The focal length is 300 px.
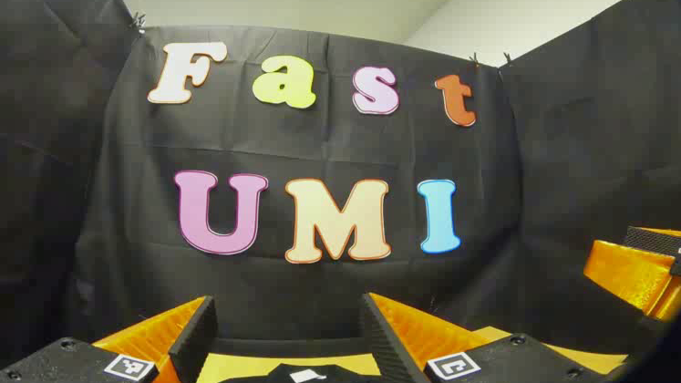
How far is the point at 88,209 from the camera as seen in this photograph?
668mm

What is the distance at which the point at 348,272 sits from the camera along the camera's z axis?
0.85 m

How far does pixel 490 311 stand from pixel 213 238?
3.214 ft

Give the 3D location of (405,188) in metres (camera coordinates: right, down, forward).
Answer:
(0.214, -0.008, 0.936)

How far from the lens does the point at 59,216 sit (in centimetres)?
52.1

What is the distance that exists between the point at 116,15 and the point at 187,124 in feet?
1.89

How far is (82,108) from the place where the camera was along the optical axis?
0.58 meters

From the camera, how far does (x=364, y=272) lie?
2.815 feet

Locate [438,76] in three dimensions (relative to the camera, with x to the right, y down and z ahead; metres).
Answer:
(0.419, -0.513, 1.049)

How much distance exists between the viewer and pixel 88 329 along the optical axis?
1.869 feet

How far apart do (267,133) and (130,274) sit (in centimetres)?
71.5

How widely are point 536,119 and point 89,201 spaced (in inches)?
63.59

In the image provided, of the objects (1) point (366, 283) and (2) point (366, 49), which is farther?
(2) point (366, 49)

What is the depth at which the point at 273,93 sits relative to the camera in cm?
91.1

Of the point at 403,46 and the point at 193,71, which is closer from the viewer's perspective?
the point at 193,71

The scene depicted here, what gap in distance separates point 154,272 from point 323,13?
2.34 meters

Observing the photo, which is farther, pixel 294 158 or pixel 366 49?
pixel 366 49

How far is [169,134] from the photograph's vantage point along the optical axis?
811 mm

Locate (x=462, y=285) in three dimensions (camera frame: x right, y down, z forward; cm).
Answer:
(43.8, 38.2, 90.6)

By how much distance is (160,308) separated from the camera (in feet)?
2.43

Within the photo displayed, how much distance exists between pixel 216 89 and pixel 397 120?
65.1 centimetres
